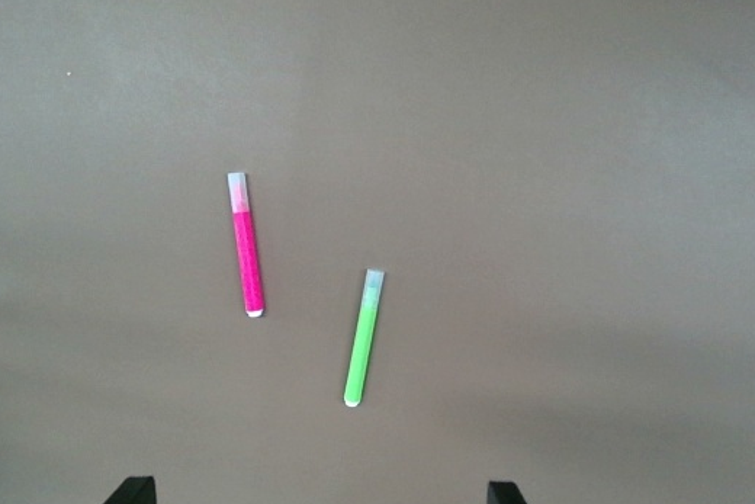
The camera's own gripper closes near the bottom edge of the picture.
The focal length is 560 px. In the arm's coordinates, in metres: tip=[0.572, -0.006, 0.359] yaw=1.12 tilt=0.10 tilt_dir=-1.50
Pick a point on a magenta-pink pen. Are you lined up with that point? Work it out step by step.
Magenta-pink pen: at (250, 276)
Going straight down, the gripper lands at: (383, 290)
Error right in the image ≈ -0.122 m
Error up in the image ≈ 0.013 m
Image right, in the arm's axes = (cos(yaw), sin(yaw)) = (cos(1.12), sin(1.12)) = (0.436, 0.900)
Image up, in the arm's axes = (-sin(yaw), cos(yaw)) = (-0.900, 0.436)
Move = error right × image right + error up × image up = -0.122 × (0.436, 0.900) + 0.013 × (-0.900, 0.436) = (-0.065, -0.104) m
New position = tip + move = (0.572, -0.006) + (-0.065, -0.104) = (0.507, -0.110) m
Length of the move = √((-0.065)² + (-0.104)²) = 0.123 m
Lined up (within 0.02 m)? 0.123 ≥ 0.02, so no
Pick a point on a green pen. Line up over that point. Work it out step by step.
Green pen: at (376, 276)
Going straight down, the gripper lands at: (383, 290)
Error right in the image ≈ -0.006 m
Error up in the image ≈ 0.013 m
Image right, in the arm's axes = (cos(yaw), sin(yaw)) = (cos(1.12), sin(1.12)) = (0.436, 0.900)
Image up, in the arm's axes = (-sin(yaw), cos(yaw)) = (-0.900, 0.436)
Move = error right × image right + error up × image up = -0.006 × (0.436, 0.900) + 0.013 × (-0.900, 0.436) = (-0.014, 0.000) m
New position = tip + move = (0.572, -0.006) + (-0.014, 0.000) = (0.558, -0.006) m
Length of the move = √((-0.014)² + 0.000²) = 0.014 m
Lined up already (within 0.02 m)? 0.014 < 0.02, so yes
